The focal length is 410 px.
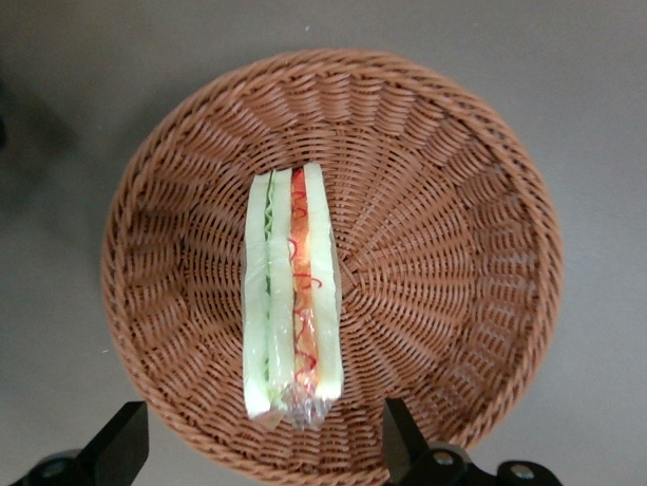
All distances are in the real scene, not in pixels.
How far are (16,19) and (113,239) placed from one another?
173 millimetres

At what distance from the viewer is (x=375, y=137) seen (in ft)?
0.936

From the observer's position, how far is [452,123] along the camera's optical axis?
0.251 metres

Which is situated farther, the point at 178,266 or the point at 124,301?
the point at 178,266

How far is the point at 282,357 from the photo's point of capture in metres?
0.203

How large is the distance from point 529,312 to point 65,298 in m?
0.343

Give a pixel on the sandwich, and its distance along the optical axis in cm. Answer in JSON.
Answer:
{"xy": [292, 295], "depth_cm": 22.0}

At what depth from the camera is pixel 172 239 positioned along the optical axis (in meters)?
0.293

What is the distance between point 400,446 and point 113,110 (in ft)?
0.957

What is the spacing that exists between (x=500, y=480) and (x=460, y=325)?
21.8cm

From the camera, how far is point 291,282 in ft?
0.735

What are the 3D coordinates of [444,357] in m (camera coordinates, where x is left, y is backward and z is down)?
(-0.094, -0.315, 0.089)

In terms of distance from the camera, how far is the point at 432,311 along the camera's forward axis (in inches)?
11.96

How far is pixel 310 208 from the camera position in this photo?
25.0 centimetres

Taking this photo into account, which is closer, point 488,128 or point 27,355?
point 488,128

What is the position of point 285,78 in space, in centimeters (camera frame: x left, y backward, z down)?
(2.2, -24.1, -9.7)

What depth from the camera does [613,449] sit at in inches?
13.33

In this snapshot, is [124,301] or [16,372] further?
[16,372]
